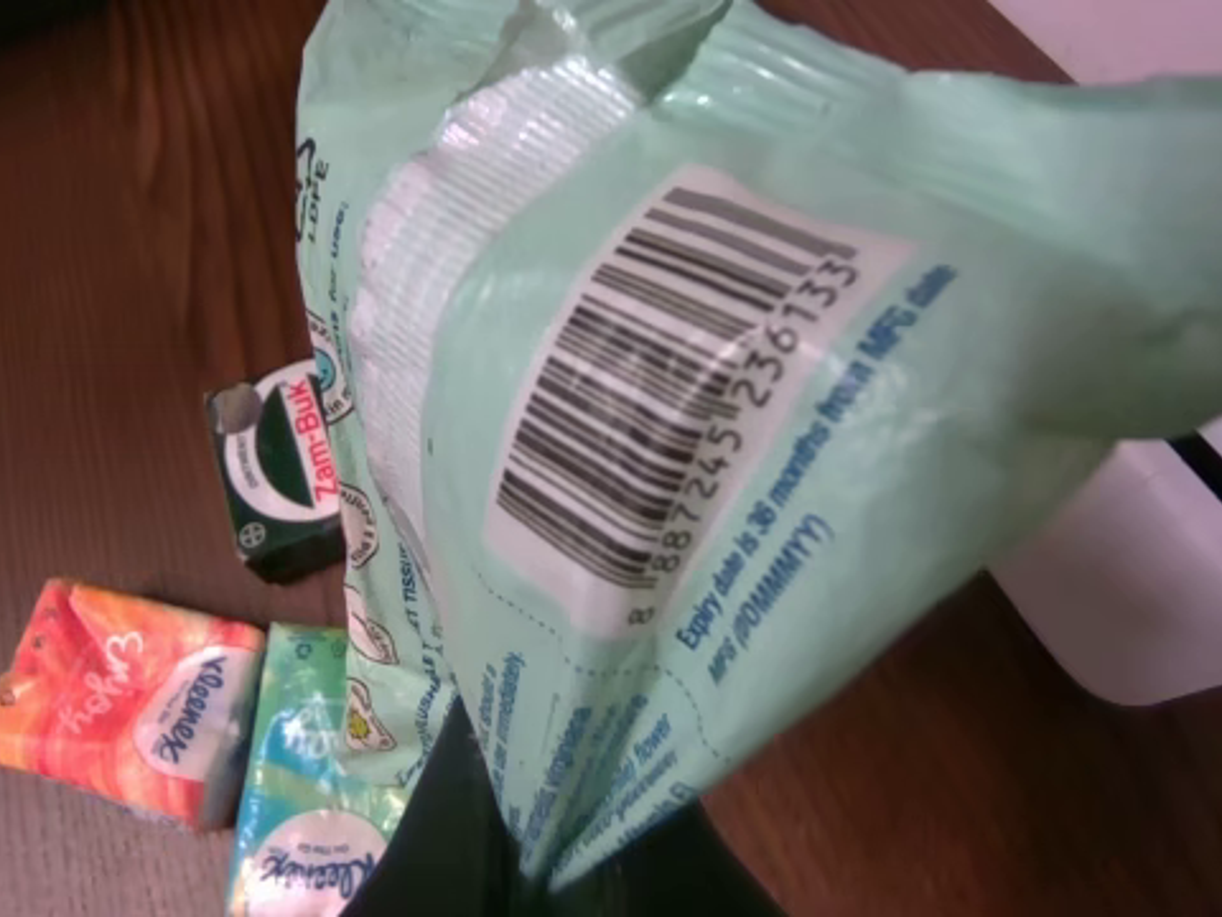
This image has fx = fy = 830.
Q1. How long would the barcode be if I held it up to a ruler?
[1] 14 mm
[2] 7 mm
[3] 31 mm
A1. 3

